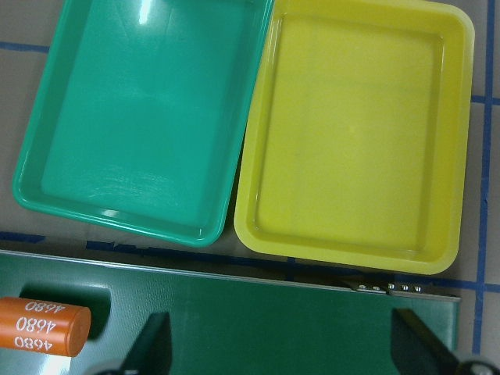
**Do the gripper's fingertips sit within 39 centimetres of the orange cylinder, measured in a straight line?**
yes

**To put the orange cylinder where the shallow yellow plastic tray seen at column 353, row 167 is, should it go right or left in the photo?**
right

**In the picture, does the path from the orange cylinder to the shallow yellow plastic tray seen at column 353, row 167 go down or up?**
up

